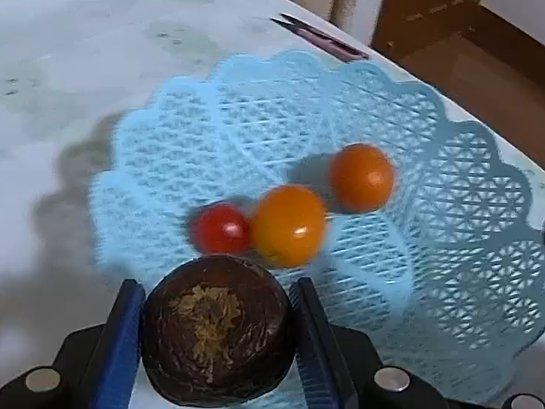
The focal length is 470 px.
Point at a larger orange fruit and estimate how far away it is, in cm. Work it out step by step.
Position in the image: (289, 234)
Opposite edges: (255, 208), (321, 244)
Size in the image = √((321 - 255)² + (244 - 208)²) = 75 px
True size ≈ 3.6 cm
Depth = focal length × true size / size in the image = 470 × 3.6 / 75 = 22.6 cm
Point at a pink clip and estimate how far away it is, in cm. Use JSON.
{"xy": [327, 39], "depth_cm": 38.9}
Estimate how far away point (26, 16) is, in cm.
38.9
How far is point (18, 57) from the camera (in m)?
0.345
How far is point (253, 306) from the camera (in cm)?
11.0
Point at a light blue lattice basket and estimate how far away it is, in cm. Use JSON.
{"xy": [462, 279], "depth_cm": 20.9}
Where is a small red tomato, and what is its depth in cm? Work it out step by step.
Position in the image: (223, 227)
Opposite edges: (188, 228), (249, 228)
Size in the image = 249 - 188 = 61 px
True size ≈ 3.0 cm
Depth = focal length × true size / size in the image = 470 × 3.0 / 61 = 23.1 cm
